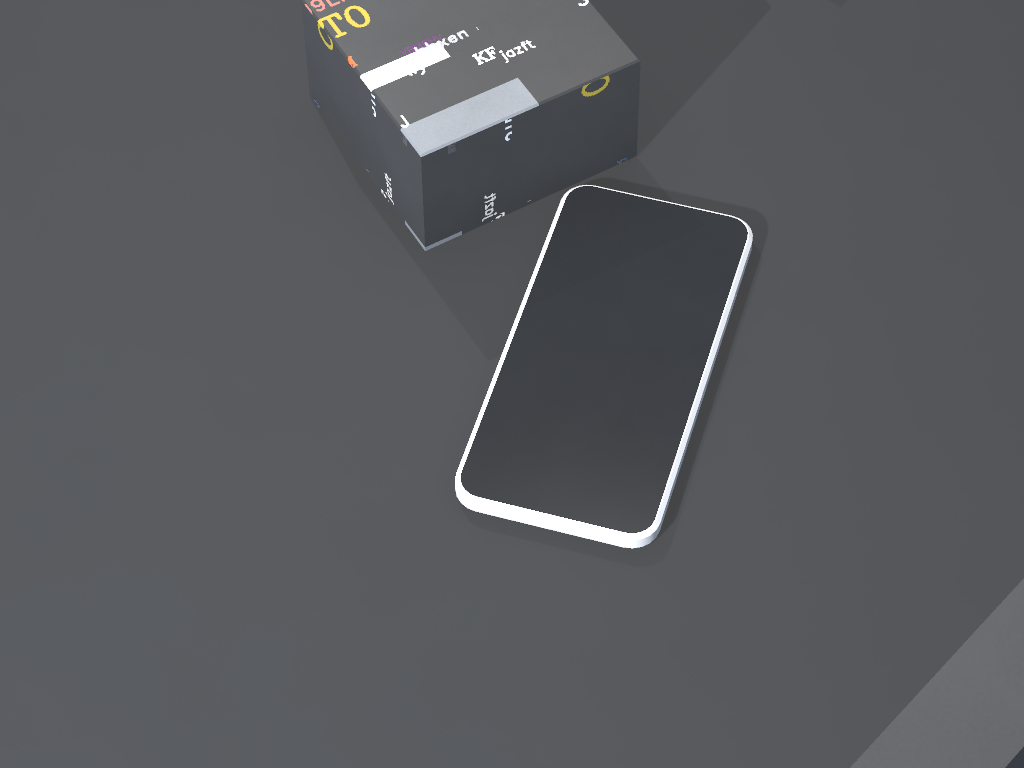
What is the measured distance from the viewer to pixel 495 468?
1052mm

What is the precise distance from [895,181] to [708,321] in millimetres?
109

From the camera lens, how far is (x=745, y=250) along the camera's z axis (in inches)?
43.86

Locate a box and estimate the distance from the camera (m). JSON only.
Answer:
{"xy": [472, 101], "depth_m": 1.097}

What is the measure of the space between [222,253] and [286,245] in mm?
25

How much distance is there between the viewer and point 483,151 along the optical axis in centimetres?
109.9

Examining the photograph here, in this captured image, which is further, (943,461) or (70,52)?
(70,52)

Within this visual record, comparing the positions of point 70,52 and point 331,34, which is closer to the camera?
point 331,34

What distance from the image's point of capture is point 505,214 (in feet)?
3.72

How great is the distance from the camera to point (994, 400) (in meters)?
1.08

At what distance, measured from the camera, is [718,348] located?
3.577 ft

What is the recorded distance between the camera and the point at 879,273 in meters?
1.12

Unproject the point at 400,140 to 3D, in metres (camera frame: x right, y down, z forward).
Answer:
(-0.042, -0.092, 1.094)

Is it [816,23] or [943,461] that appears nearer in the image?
[943,461]

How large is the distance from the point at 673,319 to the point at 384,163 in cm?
12.9

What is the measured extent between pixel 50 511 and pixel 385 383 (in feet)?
0.43

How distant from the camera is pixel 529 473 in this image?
41.35 inches

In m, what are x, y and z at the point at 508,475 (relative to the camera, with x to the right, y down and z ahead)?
(-0.001, 0.033, 1.050)
